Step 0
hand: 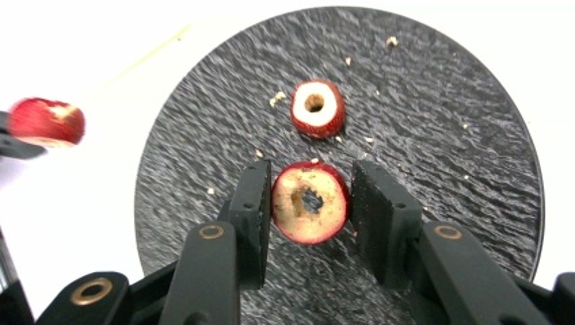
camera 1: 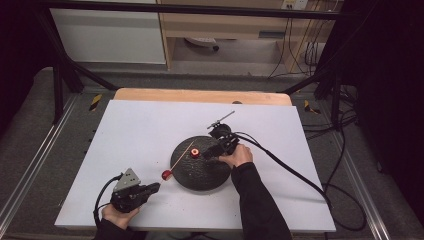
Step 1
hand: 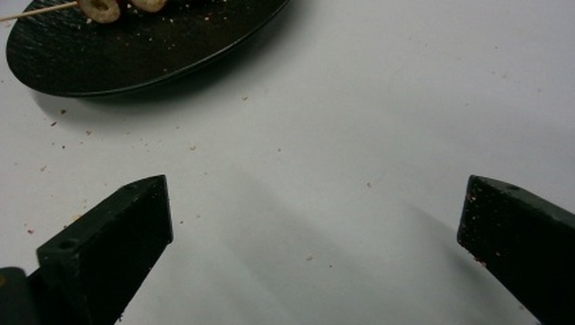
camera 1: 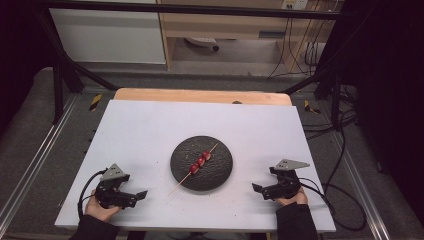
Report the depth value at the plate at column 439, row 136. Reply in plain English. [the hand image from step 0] Its depth is about 14.6 cm.
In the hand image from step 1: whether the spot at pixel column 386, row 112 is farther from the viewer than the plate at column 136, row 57 No
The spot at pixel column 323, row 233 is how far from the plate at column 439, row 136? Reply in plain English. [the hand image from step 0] I'd say 9.6 cm.
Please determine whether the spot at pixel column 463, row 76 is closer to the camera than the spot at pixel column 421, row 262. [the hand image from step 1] No
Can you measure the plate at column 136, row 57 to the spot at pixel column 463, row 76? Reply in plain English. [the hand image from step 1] approx 18.4 cm
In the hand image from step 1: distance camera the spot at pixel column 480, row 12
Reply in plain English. Close to 16.6 cm.
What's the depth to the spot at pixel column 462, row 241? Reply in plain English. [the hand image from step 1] I'd say 9.7 cm.
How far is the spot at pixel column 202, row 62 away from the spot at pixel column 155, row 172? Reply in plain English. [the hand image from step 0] Somewhere around 7.5 cm.
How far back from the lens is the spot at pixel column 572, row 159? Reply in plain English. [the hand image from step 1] Approximately 11.3 cm.
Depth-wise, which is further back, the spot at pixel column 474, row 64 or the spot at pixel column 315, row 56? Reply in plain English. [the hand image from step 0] The spot at pixel column 315, row 56 is further away.
